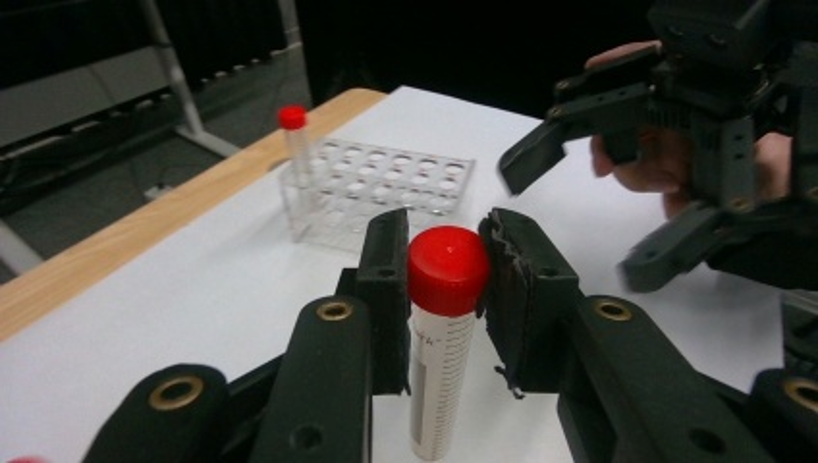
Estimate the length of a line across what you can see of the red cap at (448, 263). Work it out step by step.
Real size ≈ 2.2 cm
Endpoints: (448, 226), (448, 315)
Size in pixels = 315 − 226 = 89 px
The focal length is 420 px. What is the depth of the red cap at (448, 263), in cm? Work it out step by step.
Depth = focal length × real size ÷ size in pixels = 420 × 2.2 ÷ 89 = 10.4 cm
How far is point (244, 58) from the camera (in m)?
2.330
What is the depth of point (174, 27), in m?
1.969
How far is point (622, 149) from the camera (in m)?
0.235
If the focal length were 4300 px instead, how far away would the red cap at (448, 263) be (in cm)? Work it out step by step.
Depth = focal length × real size ÷ size in pixels = 4300 × 2.2 ÷ 89 = 106.3 cm
